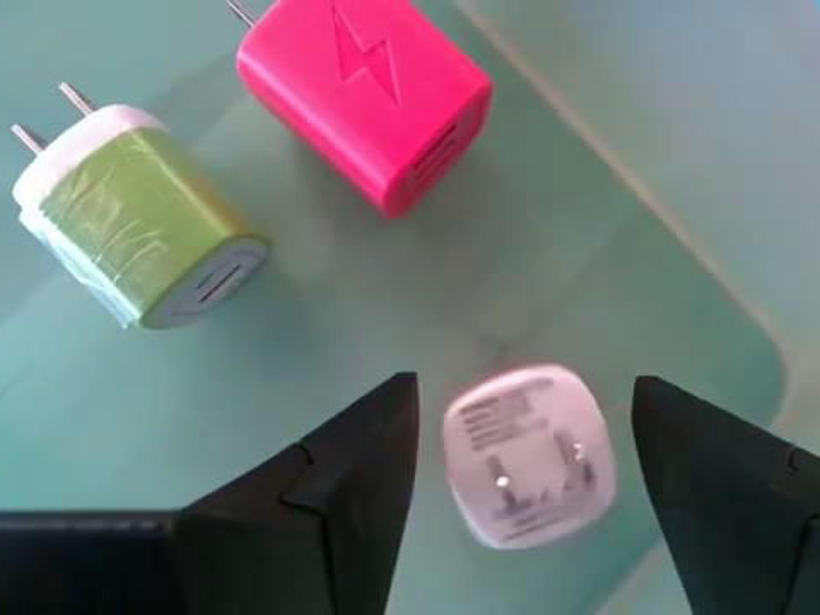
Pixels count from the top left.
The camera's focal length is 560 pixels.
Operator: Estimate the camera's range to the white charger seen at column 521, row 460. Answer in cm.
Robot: 10.4
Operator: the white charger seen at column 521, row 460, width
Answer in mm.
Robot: 32
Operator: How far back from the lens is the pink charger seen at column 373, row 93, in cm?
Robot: 10.9
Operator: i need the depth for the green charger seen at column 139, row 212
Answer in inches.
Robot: 4.2
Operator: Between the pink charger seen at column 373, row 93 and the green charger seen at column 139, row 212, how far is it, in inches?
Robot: 2.0
